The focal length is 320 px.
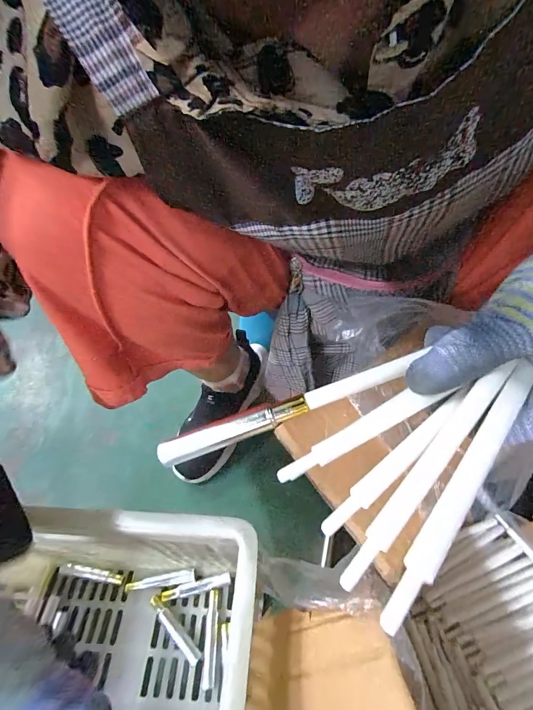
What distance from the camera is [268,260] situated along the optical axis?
0.297m

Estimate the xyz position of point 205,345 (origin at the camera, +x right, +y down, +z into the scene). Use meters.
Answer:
(-0.060, -0.009, 0.312)

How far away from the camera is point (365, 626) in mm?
200

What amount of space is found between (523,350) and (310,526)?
0.422m

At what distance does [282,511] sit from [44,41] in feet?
1.731

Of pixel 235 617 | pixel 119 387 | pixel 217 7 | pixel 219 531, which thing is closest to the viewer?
pixel 217 7

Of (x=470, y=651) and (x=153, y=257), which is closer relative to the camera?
(x=153, y=257)

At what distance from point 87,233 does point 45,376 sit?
61.8 centimetres

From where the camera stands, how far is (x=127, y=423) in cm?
57.5

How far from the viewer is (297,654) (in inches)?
8.63

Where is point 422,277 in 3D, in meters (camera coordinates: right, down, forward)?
(0.147, -0.073, 0.301)

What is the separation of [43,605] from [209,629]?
22.5cm

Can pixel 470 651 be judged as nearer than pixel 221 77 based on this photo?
No

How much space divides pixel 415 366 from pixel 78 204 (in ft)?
0.635

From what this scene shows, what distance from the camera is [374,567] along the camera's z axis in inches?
8.65

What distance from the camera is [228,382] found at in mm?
476

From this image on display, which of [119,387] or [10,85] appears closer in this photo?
[10,85]

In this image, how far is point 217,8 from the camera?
0.420ft

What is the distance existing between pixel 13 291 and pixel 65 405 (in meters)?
0.474

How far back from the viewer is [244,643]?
0.641 ft

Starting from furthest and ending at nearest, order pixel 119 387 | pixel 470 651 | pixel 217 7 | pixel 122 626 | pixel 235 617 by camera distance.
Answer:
1. pixel 122 626
2. pixel 470 651
3. pixel 119 387
4. pixel 235 617
5. pixel 217 7

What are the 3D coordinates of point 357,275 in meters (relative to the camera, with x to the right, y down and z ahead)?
(0.093, -0.081, 0.326)

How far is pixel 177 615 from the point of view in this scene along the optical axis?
0.408 meters
